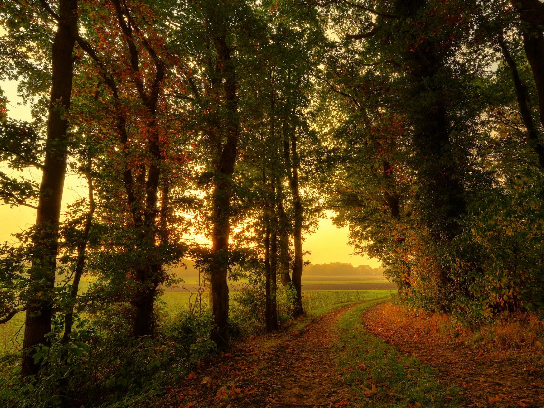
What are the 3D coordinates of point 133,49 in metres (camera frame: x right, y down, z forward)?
(-5.07, -5.72, 9.14)

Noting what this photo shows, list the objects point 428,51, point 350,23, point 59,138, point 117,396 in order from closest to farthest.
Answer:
point 117,396
point 59,138
point 428,51
point 350,23

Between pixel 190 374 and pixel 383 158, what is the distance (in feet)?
42.8

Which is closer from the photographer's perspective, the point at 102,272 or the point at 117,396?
the point at 117,396

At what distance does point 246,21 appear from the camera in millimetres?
9842

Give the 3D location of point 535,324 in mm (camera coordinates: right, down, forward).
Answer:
(7139, 3259, 6126)

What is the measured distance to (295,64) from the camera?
11.4 metres

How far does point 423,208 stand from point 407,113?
14.9 feet

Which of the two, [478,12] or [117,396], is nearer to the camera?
[117,396]

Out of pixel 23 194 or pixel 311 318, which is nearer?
pixel 23 194

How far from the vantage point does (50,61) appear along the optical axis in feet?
31.4

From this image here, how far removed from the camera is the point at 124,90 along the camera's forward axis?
32.3ft

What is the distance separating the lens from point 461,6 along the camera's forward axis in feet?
24.1

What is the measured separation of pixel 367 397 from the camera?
15.1 feet

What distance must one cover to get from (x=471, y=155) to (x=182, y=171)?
12.3m

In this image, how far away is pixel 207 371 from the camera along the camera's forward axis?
732cm

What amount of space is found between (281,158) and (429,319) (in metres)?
10.0

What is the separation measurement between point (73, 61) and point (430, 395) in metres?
12.6

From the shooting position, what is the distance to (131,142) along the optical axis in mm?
9170

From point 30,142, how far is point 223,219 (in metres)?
5.76

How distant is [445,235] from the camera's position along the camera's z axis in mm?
10040

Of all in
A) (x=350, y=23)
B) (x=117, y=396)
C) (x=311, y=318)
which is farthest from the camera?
(x=311, y=318)

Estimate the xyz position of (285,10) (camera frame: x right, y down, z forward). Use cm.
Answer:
(82, -1087, 1345)
